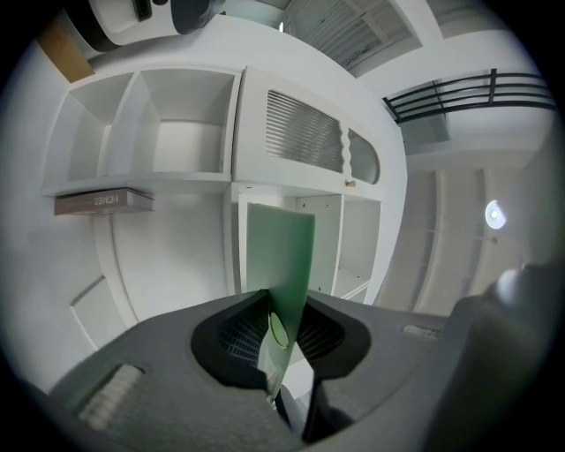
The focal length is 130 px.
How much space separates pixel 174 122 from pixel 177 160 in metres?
0.154

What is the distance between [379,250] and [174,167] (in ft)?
5.319

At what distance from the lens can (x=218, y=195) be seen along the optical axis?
44.2 centimetres

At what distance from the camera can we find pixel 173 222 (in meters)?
0.379

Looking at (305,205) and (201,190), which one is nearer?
(201,190)

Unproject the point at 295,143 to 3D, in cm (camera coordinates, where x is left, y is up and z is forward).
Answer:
(-3.2, 19.5, 28.7)

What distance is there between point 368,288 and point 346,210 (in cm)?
44.4

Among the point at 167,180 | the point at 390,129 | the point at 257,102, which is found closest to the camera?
the point at 167,180

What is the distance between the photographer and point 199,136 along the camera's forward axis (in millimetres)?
388

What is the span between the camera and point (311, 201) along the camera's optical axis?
513 mm

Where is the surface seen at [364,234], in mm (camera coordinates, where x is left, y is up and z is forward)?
(-427, -48, 626)

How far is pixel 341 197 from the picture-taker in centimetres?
39.2

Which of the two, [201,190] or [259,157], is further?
[201,190]

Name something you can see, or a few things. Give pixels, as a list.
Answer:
- green sheet (281,256)
- book (101,201)

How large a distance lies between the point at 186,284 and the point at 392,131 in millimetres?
2485

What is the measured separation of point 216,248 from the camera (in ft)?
1.519

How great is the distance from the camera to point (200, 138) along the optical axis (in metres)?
0.392

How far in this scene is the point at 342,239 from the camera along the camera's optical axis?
74.7 cm
